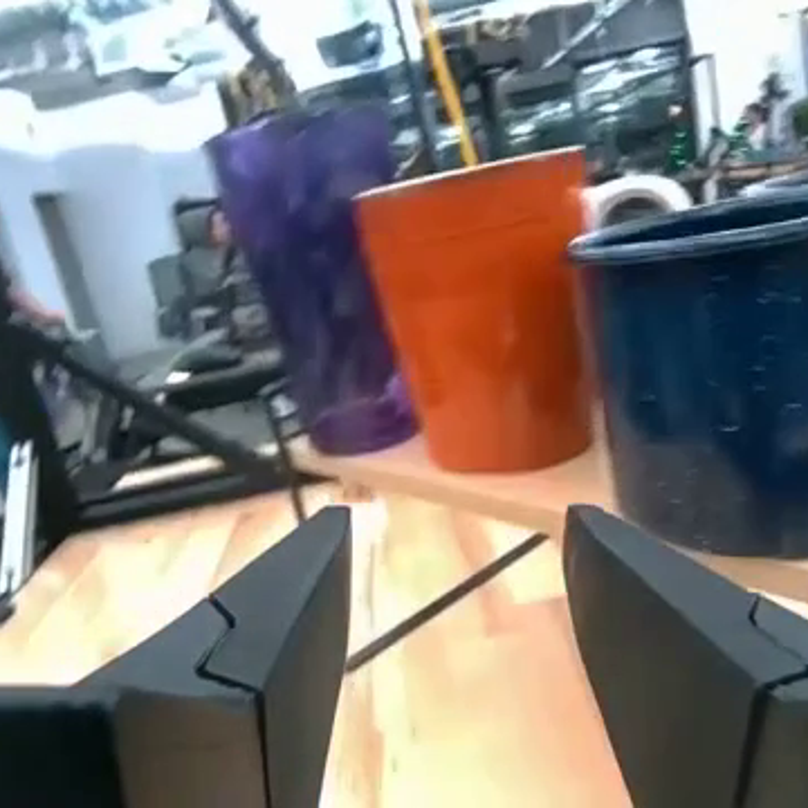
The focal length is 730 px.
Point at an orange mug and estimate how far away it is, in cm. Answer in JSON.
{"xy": [467, 227], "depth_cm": 26.6}
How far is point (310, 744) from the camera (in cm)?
7.7
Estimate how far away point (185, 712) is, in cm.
4.2
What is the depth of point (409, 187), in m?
0.266
